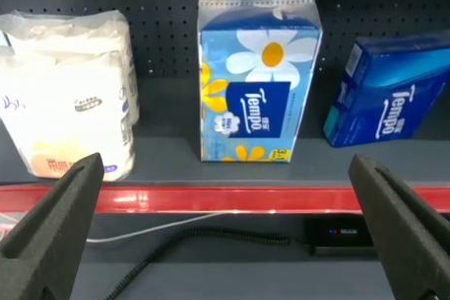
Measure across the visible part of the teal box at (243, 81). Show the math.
Actual size ≈ 13.1 cm
Edge pixels: (200, 82), (310, 80)
Size in pixels = √((310 - 200)² + (82 - 80)²) = 110 px
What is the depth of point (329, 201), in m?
0.464
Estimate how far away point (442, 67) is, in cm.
43.8
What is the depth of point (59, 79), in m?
0.369
